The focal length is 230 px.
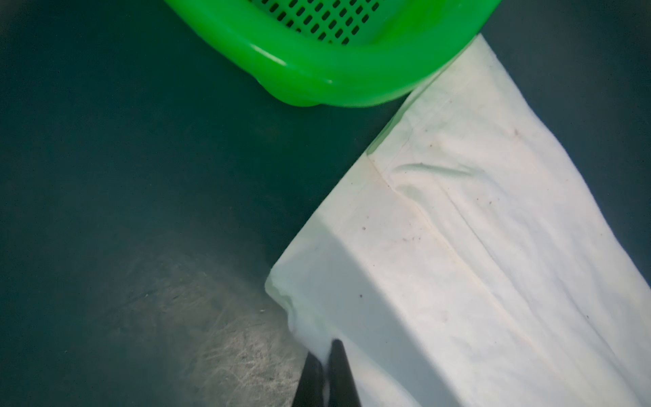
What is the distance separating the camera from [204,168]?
0.153 metres

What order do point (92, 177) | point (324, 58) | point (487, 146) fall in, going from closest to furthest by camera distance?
point (324, 58) → point (92, 177) → point (487, 146)

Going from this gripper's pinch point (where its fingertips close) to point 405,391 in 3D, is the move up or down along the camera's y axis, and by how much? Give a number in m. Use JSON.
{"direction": "down", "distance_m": 0.084}

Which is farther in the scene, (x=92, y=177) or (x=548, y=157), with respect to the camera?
(x=548, y=157)

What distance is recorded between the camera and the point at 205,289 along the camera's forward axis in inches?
6.10

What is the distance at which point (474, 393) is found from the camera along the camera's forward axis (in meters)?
0.200

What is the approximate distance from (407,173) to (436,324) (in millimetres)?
120

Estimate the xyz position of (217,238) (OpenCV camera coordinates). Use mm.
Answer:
(-70, 16, 156)

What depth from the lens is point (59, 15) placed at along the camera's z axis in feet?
0.444

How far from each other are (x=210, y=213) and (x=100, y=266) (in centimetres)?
7.2

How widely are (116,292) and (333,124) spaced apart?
0.179 meters

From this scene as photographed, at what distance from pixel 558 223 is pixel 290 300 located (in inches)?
10.07

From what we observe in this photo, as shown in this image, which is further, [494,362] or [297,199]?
[494,362]

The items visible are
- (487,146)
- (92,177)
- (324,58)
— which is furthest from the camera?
(487,146)

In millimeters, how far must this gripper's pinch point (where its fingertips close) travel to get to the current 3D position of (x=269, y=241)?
84

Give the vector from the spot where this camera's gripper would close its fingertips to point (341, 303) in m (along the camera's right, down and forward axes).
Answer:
(0.017, 0.013, 0.078)

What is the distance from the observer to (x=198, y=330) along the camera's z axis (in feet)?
0.507

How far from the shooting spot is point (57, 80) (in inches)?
5.35

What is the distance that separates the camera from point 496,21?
19.5 centimetres

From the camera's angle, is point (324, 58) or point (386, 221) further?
point (386, 221)

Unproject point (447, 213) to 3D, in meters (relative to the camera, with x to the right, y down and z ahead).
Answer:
(0.105, 0.000, 0.188)

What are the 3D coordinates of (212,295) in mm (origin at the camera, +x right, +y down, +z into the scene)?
(-74, 53, 156)

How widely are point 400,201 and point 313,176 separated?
7.2 cm

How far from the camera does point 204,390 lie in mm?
156

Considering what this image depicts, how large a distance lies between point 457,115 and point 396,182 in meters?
0.076

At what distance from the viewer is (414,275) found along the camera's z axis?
0.604 ft

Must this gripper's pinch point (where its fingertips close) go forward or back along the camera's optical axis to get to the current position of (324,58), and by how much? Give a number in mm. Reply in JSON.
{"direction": "back", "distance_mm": 24}
